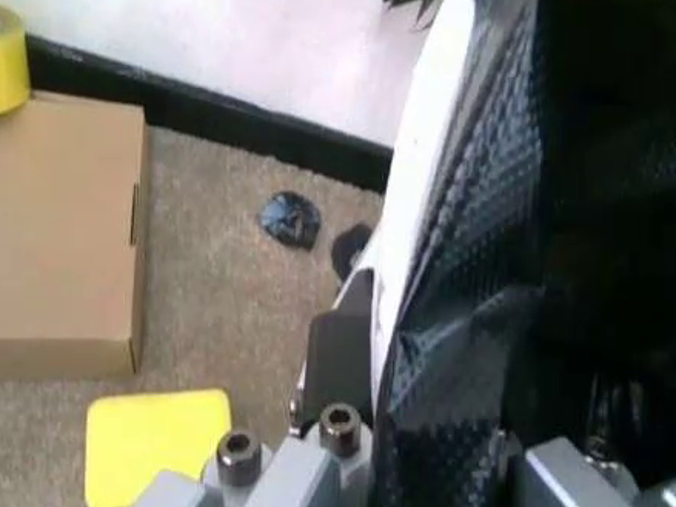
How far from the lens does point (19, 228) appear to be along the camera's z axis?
0.399 meters

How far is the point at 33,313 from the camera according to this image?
377 millimetres

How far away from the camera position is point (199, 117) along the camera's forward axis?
1.772 ft

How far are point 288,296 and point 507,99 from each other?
440 mm

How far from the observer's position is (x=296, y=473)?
0.262ft

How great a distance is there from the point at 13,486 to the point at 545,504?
41.9 cm

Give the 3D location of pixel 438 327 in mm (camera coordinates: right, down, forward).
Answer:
(17, 9, 83)

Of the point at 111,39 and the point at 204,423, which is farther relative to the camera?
the point at 111,39

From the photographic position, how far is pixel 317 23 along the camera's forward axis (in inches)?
18.60

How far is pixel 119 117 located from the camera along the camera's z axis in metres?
0.473

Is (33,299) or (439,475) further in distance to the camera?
(33,299)

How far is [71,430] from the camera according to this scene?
40.2 centimetres

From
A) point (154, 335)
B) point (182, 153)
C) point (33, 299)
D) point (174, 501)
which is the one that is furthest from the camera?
point (182, 153)

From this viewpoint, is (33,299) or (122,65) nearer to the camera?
(33,299)

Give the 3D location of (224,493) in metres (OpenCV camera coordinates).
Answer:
(-0.020, 0.032, 0.087)

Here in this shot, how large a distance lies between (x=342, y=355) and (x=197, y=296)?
39.4 centimetres

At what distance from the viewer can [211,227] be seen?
20.45 inches

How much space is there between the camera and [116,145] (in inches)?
18.10

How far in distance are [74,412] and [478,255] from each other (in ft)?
1.366

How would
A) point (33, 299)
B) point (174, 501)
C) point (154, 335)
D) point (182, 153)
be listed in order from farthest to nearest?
point (182, 153)
point (154, 335)
point (33, 299)
point (174, 501)

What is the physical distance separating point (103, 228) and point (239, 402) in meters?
0.162

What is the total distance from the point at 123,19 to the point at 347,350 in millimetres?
450

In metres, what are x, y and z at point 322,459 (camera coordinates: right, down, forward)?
(-0.002, 0.026, 0.082)
